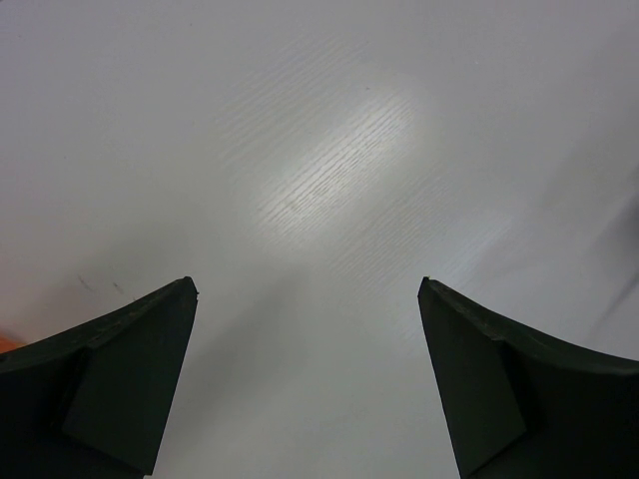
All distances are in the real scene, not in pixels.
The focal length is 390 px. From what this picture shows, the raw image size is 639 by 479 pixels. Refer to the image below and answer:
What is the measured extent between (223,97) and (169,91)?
3.8cm

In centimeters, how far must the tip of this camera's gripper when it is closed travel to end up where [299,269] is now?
15.4

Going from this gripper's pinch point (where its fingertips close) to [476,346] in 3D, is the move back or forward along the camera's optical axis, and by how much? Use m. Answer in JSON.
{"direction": "back", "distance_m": 0.054}

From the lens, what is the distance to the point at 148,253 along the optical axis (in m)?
0.28

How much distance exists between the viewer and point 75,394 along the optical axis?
0.08 metres

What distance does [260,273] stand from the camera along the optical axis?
296mm

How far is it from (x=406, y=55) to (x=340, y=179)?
0.12 metres

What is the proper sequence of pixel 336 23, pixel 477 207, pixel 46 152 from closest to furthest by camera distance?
pixel 46 152, pixel 336 23, pixel 477 207

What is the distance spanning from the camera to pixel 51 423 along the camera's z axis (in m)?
0.07

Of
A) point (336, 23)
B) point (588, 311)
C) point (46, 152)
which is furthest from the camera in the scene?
point (588, 311)

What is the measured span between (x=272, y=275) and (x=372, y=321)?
3.55 inches

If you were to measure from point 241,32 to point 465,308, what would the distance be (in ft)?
0.90

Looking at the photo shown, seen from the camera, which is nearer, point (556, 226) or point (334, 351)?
point (334, 351)

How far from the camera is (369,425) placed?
31.7 cm

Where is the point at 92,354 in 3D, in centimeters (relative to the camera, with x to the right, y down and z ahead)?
(-5.0, 2.5, 8.4)

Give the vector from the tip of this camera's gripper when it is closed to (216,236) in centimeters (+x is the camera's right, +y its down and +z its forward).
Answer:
(-7.2, -2.1, 14.0)

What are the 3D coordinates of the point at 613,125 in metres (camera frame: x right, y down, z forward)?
(0.278, -0.110, 0.372)

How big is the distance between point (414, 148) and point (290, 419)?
23.9 cm

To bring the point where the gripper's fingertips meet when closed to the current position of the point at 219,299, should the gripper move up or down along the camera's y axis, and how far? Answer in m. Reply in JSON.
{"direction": "down", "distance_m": 0.026}

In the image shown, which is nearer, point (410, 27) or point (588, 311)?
point (410, 27)

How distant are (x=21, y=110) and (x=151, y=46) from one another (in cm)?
9.6

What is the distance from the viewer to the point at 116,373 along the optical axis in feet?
0.31

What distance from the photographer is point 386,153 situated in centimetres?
31.9

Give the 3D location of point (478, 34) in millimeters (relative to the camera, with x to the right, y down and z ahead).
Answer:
(135, -179, 337)

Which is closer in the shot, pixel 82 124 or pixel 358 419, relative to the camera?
pixel 82 124

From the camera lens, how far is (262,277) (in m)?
0.30

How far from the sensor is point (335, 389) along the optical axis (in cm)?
31.0
